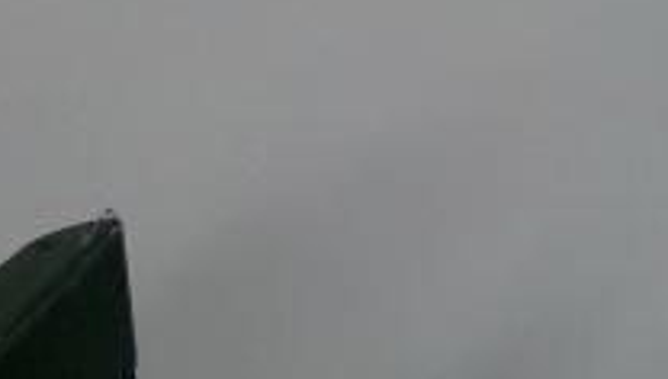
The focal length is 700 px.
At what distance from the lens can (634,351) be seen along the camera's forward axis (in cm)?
15.2

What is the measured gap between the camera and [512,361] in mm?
155

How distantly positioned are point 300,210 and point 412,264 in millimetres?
36

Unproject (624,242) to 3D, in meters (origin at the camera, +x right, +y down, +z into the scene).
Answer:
(0.072, 0.013, 0.170)

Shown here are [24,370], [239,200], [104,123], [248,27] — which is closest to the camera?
[24,370]

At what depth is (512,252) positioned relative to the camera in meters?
0.173

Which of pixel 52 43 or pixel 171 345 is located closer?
pixel 171 345

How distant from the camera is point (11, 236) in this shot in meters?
0.202

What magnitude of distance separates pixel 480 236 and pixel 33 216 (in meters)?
0.128

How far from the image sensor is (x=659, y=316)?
0.156 metres

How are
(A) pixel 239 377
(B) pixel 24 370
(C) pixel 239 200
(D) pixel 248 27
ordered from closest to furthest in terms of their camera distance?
(B) pixel 24 370 → (A) pixel 239 377 → (C) pixel 239 200 → (D) pixel 248 27

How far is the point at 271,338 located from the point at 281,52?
0.353 feet

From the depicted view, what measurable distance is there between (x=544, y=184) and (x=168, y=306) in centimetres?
10.3

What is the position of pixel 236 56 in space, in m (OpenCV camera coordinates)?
(-0.033, -0.045, 0.240)

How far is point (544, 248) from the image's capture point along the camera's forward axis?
0.565 ft

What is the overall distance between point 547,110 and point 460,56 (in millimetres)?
36

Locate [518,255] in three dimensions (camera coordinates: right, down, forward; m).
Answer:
(0.046, 0.016, 0.173)

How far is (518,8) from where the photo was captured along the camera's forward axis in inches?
9.25

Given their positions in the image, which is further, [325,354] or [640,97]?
[640,97]

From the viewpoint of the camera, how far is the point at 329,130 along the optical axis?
211mm

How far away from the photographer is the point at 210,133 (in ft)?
0.712

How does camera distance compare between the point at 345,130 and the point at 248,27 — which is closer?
the point at 345,130

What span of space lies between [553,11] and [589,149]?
0.063 metres
